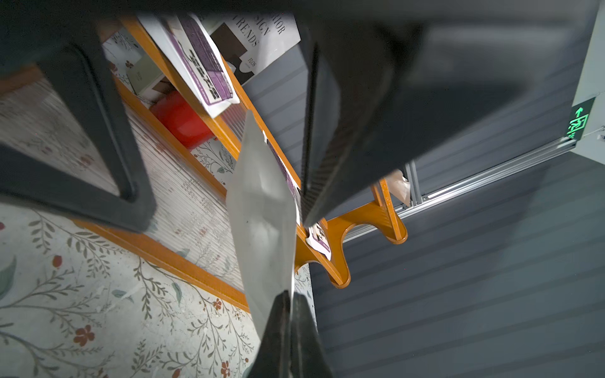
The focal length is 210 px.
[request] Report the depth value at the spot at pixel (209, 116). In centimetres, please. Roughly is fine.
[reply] About 18 cm
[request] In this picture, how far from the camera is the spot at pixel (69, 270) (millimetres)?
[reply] About 180 mm
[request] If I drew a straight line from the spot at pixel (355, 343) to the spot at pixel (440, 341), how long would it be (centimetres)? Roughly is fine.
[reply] About 22 cm
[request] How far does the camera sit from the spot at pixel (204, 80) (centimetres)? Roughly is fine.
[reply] About 18 cm
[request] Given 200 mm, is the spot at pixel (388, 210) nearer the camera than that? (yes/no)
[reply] No
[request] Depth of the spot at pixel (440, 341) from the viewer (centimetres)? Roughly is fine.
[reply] About 56 cm
